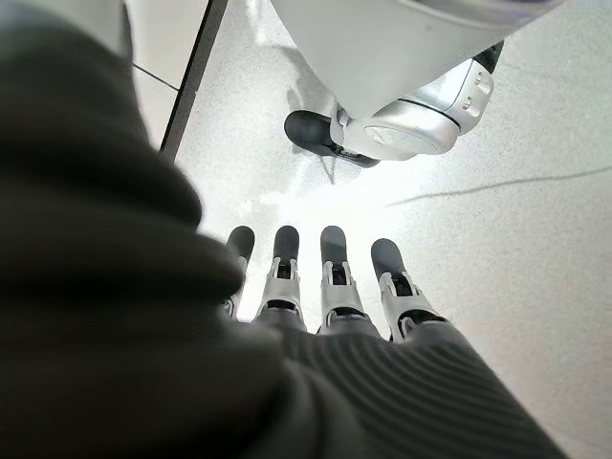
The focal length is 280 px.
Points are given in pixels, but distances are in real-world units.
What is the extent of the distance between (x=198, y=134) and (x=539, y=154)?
2.124 ft

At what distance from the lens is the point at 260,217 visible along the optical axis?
602 mm

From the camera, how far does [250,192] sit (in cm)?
59.4

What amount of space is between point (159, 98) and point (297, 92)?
0.256m

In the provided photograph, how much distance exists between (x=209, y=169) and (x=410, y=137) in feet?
1.439

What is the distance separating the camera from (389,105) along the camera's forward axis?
22.8cm

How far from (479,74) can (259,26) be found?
46.0 centimetres

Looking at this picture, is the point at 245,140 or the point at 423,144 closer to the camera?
the point at 423,144

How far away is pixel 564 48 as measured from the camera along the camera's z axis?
18.60 inches

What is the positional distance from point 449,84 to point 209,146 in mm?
466

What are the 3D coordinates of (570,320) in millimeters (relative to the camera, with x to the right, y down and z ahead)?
(573, 175, 551)

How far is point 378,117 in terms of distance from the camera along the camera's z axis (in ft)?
0.778

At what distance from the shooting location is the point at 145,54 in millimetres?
389

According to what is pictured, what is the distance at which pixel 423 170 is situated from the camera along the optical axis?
0.549m

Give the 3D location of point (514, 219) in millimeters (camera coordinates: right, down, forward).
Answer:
(443, -25, 536)

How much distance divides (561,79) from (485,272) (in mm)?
367

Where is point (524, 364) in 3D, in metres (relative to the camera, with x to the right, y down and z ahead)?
(0.503, 0.274, 0.580)

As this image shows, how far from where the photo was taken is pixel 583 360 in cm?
55.8

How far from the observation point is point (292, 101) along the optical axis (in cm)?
55.6

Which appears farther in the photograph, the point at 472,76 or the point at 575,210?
the point at 575,210
